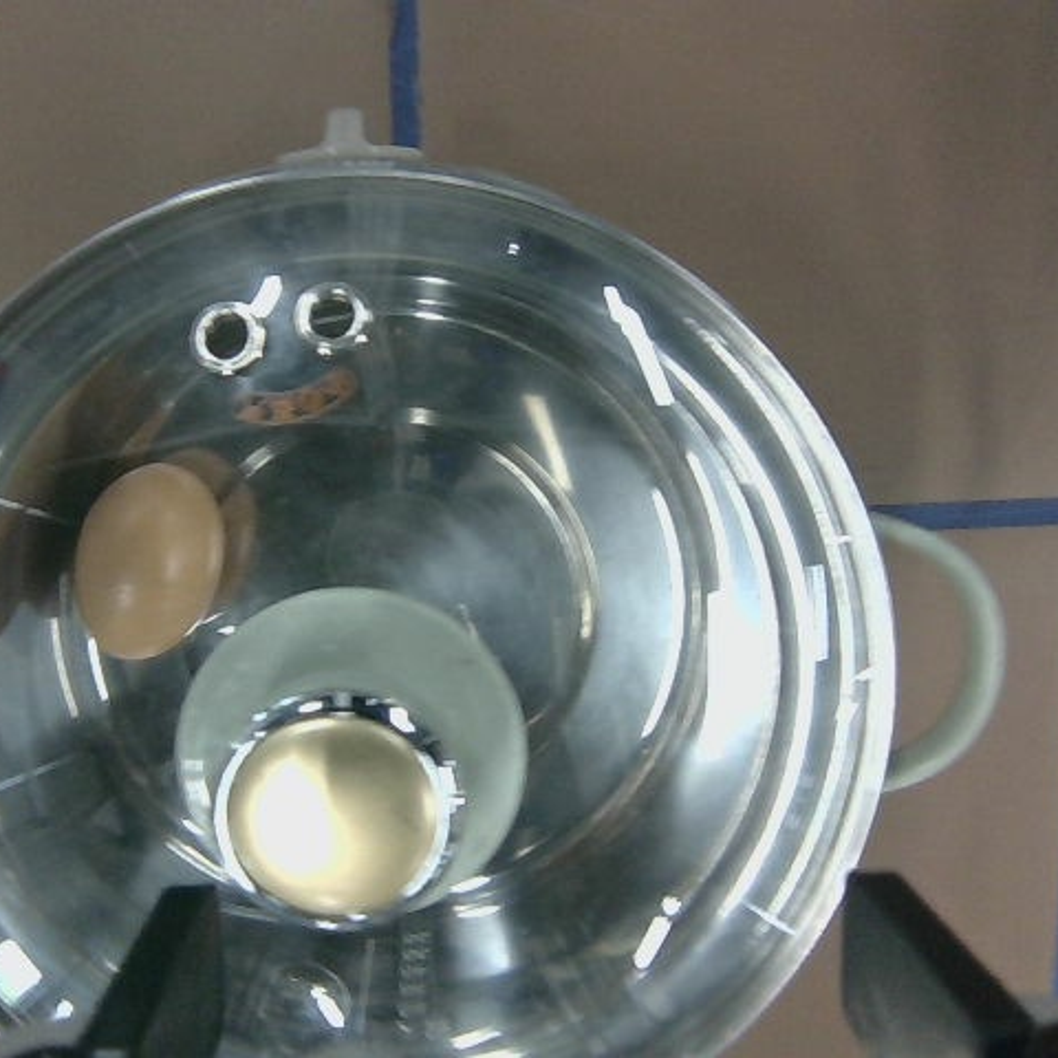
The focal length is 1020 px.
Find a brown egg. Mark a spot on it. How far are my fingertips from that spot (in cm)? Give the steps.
Where the fingertips would meet: at (525, 905), depth ≈ 16.0 cm
Brown egg: at (150, 534), depth ≈ 29.1 cm
Ahead = object depth − fingertip depth = 29.1 − 16.0 = 13.1 cm
Right of the fingertips ≈ -9.8 cm
Down from the fingertips ≈ -5.6 cm
Distance = √(ahead² + right² + down²) = √(13.1² + (-9.8)² + (-5.6)²) = 17.3 cm
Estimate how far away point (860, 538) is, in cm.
23.7
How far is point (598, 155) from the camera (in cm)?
34.3
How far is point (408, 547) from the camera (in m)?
0.326
